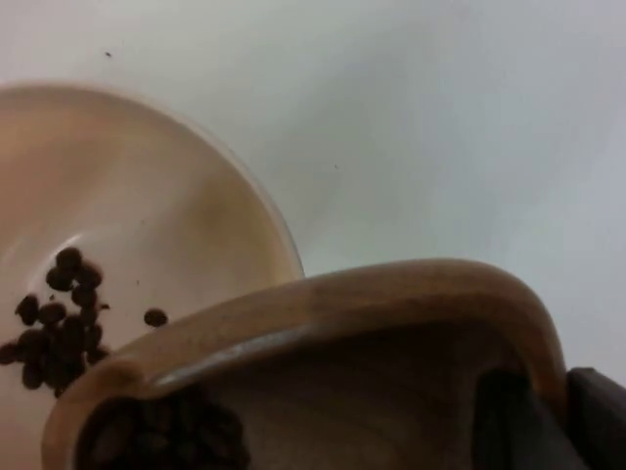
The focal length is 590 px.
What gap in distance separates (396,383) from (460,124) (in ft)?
0.688

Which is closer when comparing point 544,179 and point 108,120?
point 108,120

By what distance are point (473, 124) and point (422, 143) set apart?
0.097 ft

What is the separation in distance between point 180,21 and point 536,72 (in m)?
0.186

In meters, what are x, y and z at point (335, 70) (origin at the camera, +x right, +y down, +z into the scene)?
(0.012, -0.093, 0.307)

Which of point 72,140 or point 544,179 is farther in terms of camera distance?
point 544,179

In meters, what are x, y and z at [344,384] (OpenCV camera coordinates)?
(0.007, 0.030, 0.136)

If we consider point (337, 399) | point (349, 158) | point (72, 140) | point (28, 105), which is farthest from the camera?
point (349, 158)

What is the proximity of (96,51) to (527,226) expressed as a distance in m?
0.235

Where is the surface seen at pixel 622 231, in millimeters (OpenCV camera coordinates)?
(164, -11, 318)

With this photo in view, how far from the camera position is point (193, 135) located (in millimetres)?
275

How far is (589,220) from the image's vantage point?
31.7 cm

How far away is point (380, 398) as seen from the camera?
136mm

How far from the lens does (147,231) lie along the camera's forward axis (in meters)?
0.283

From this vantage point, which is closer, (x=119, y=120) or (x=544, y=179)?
(x=119, y=120)

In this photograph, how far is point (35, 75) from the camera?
291 mm

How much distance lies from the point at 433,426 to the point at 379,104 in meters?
0.207

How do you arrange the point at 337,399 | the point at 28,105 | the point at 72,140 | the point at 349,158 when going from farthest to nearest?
the point at 349,158 → the point at 72,140 → the point at 28,105 → the point at 337,399

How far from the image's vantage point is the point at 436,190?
30.9cm

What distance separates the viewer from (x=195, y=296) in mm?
284

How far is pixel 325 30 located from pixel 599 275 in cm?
19.1

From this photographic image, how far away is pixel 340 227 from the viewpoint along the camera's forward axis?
303 millimetres

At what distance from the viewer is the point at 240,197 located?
28.5 centimetres
